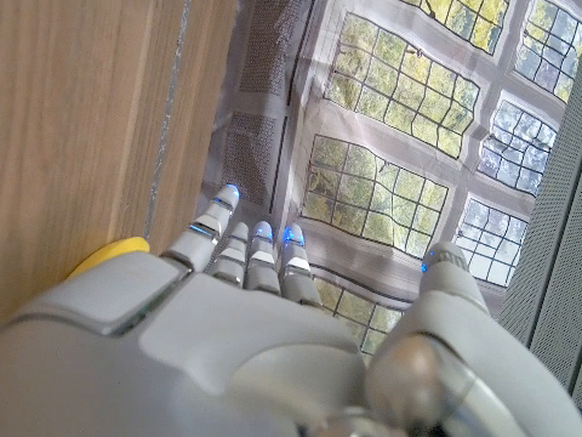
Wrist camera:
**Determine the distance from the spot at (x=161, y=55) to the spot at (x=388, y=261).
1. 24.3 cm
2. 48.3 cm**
2

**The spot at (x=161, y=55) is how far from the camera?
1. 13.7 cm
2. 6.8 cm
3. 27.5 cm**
3

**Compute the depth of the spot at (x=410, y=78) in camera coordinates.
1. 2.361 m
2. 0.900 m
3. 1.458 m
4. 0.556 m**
4

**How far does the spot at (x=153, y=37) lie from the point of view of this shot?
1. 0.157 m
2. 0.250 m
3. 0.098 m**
2

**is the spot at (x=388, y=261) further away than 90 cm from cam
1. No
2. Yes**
1

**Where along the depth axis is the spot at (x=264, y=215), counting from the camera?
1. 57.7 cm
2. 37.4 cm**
1

